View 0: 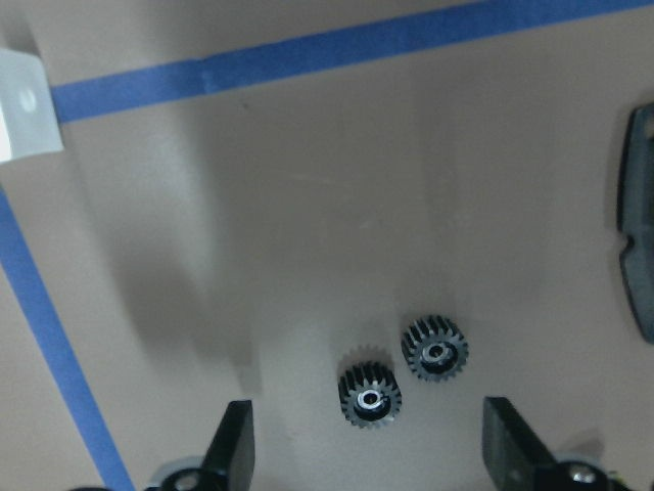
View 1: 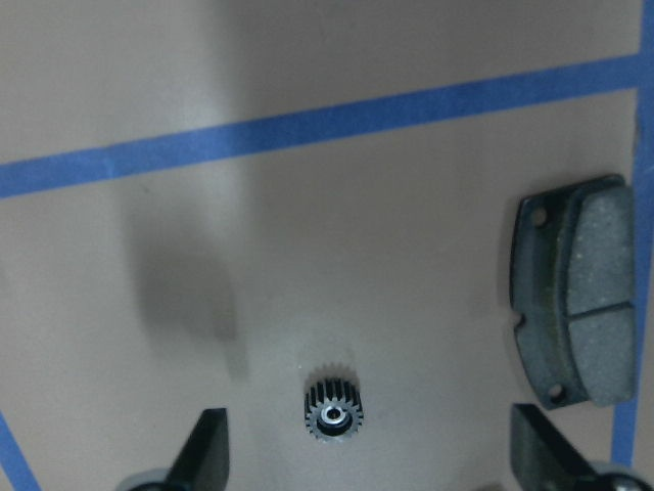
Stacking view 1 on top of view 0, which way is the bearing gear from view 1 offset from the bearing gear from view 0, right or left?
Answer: Left.
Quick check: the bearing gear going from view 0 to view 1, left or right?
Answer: Left.
